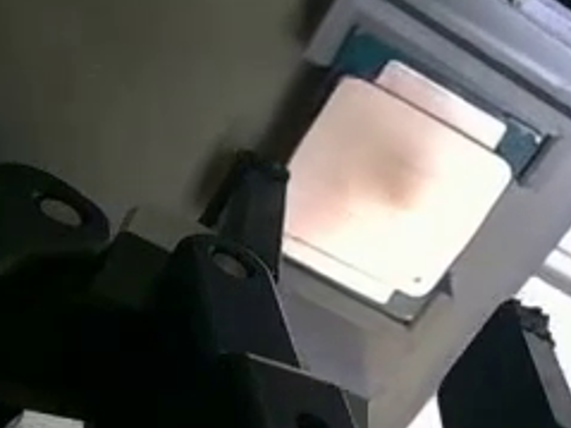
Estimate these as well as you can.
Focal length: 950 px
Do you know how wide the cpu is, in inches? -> 1.7 inches
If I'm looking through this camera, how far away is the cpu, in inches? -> 7.7 inches
